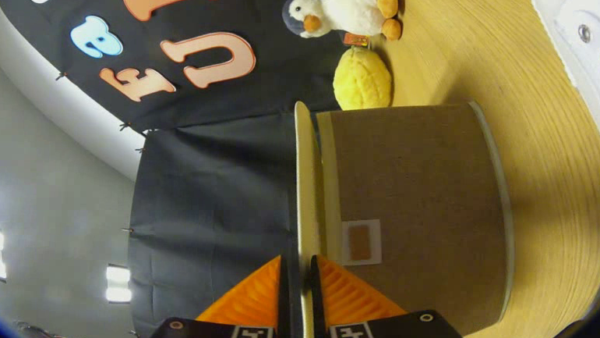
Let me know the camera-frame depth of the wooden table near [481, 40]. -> 174 millimetres
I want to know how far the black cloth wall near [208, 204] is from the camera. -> 1080 millimetres
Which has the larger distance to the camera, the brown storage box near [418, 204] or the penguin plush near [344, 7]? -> the penguin plush
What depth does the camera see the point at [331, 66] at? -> 881 millimetres
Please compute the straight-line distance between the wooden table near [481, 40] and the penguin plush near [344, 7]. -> 262 millimetres
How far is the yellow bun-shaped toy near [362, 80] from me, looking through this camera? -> 463 millimetres
